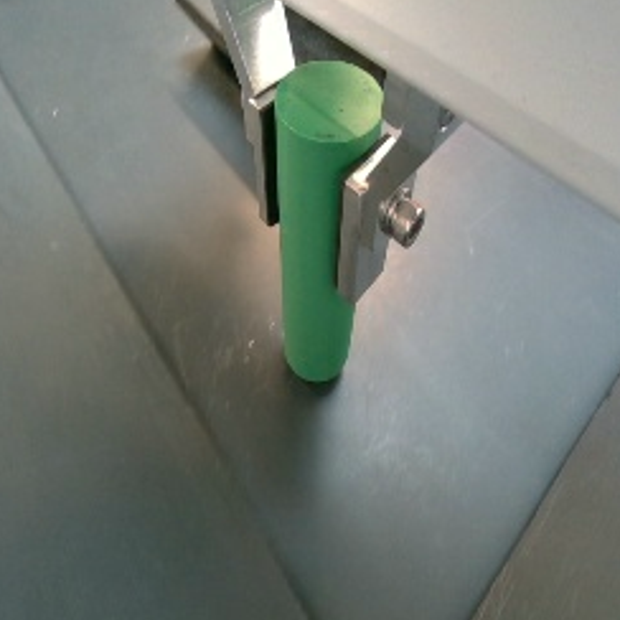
how far away is the point at column 87, row 214 from the camera in this shot
Give it in cm.
=> It's about 23.8 cm away.
how far away is the point at column 296, row 504 from the camera in this shot
Give it in cm.
=> It's about 17.3 cm away.
how far away is the point at column 456, row 143 from the camera in this shot
Give it in cm.
=> It's about 28.6 cm away.
how far away is the point at column 357, row 275 from the camera in this shot
Give it in cm.
=> It's about 13.2 cm away.
how far away is the point at column 107, row 196 from the camera in this shot
Give it in cm.
=> It's about 24.5 cm away.
how far away is the point at column 237, row 209 from the camera in this shot
Give it in cm.
=> It's about 24.7 cm away.
